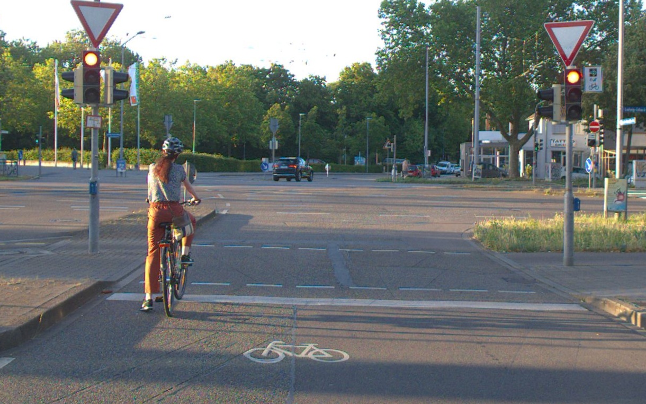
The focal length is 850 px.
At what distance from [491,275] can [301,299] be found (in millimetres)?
4044

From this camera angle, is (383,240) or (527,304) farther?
(383,240)

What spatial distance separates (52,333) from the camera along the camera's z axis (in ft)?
26.2

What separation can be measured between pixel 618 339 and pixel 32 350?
526cm

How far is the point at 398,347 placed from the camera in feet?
24.9

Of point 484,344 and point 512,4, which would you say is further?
point 512,4

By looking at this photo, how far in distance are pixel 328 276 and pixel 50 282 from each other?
3.94 m

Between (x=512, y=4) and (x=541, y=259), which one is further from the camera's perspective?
(x=512, y=4)

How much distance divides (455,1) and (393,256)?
64.3 m

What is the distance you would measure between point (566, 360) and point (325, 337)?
2156 millimetres

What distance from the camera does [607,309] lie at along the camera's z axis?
9887 millimetres

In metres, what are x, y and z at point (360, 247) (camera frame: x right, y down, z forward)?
(0.71, 0.83, 16.19)

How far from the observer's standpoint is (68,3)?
45.0 ft

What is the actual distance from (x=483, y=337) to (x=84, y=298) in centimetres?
435

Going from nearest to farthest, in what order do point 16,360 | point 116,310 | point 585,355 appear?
point 16,360 → point 585,355 → point 116,310

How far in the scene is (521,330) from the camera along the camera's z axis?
8.56 metres

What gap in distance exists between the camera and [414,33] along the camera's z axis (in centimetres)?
6085

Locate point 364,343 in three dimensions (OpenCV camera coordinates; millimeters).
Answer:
(370, 1212, 7759)

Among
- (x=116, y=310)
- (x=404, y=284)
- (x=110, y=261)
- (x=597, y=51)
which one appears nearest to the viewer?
(x=116, y=310)

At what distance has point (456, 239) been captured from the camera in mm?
18654

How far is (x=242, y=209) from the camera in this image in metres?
26.1

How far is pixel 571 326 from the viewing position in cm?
881

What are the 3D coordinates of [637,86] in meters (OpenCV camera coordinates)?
(21.38, -7.46, 57.28)
